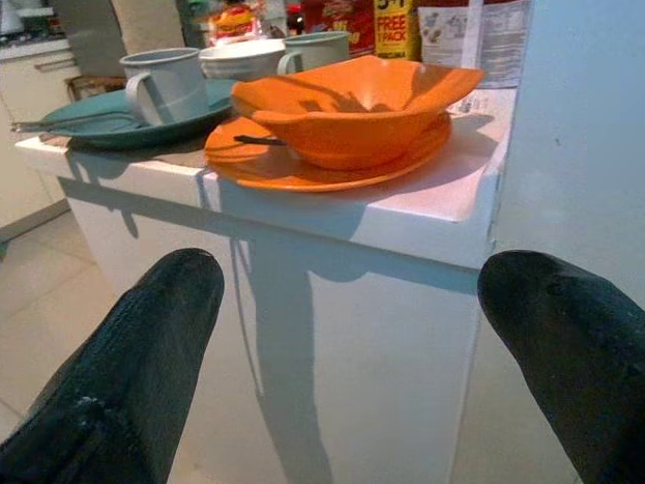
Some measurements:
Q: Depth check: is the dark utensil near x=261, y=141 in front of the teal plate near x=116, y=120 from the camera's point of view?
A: Yes
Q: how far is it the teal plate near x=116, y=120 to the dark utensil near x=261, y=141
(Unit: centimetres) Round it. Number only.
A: 24
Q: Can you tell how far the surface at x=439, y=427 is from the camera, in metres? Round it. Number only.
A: 0.37
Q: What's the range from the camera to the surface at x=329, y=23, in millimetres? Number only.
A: 596
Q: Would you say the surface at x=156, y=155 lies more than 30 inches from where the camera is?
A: No
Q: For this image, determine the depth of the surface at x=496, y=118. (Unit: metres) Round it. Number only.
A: 0.39
